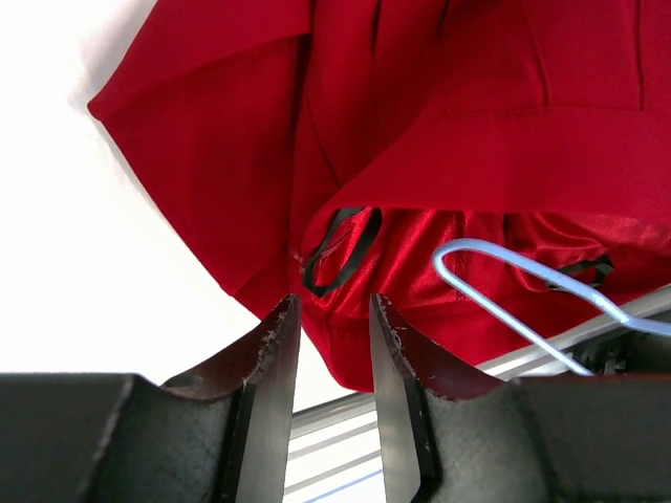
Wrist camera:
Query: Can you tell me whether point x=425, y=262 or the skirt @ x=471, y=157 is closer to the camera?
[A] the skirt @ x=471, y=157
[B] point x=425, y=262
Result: A
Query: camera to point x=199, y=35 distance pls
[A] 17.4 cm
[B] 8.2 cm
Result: A
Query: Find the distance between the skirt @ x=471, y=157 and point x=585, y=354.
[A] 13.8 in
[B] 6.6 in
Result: A
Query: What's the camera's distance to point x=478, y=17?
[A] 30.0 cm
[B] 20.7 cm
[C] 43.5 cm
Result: B
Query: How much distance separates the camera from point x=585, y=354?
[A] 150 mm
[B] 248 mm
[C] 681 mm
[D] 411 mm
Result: D
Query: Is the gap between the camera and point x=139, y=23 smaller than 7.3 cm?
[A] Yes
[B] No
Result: B
